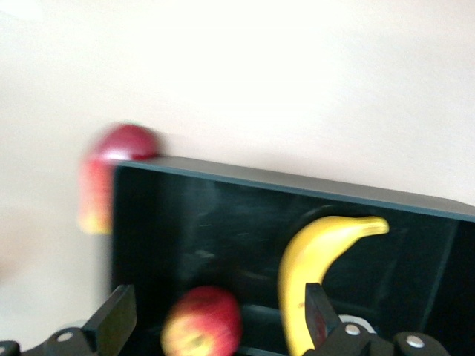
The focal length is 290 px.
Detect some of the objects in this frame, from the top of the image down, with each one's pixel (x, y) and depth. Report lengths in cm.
- red apple: [122, 142], 26.4 cm
- black tray: [180, 225], 32.8 cm
- yellow banana: [309, 255], 27.9 cm
- red apple: [206, 321], 28.3 cm

